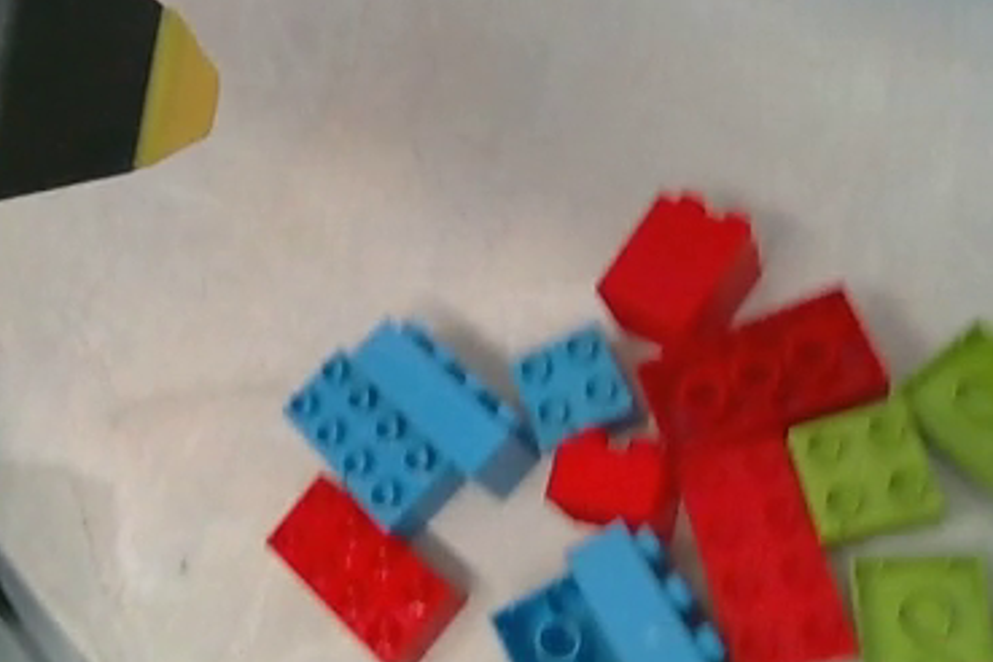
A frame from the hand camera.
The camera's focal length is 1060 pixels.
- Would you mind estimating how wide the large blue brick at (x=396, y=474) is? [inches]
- approximately 1.2 in
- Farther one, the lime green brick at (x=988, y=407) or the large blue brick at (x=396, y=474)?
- the large blue brick
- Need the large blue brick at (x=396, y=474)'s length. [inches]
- approximately 2.6 in
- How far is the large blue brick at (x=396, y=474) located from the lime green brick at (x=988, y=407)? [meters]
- approximately 0.172 m
